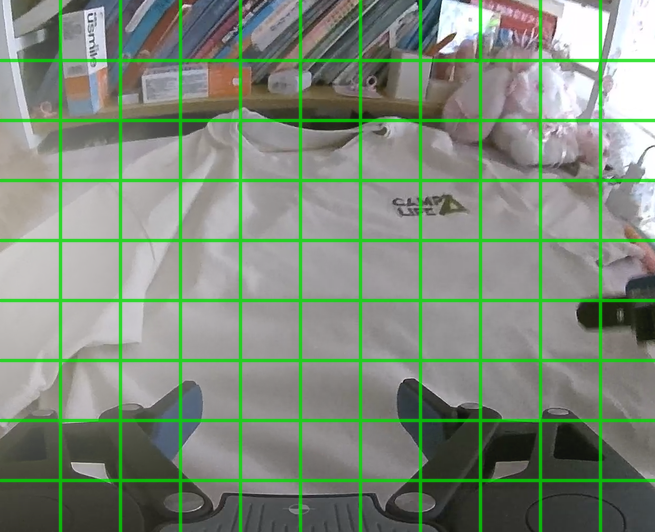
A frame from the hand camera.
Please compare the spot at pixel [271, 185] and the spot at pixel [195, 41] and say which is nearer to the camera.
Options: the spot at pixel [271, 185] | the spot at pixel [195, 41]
the spot at pixel [271, 185]
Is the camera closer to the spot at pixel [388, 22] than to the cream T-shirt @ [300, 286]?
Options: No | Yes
No
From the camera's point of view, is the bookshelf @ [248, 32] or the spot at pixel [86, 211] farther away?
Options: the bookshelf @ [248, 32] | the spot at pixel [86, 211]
the bookshelf @ [248, 32]
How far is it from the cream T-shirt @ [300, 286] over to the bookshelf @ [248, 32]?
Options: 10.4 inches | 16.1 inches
16.1 inches
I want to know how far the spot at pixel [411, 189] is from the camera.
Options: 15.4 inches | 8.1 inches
15.4 inches
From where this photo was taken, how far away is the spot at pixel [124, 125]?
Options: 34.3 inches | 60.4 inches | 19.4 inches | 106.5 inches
19.4 inches
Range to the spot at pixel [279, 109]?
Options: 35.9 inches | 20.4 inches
20.4 inches
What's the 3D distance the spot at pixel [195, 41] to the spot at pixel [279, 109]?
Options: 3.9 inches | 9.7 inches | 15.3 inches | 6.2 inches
6.2 inches
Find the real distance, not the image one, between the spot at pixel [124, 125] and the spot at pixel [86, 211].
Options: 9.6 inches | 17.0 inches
9.6 inches
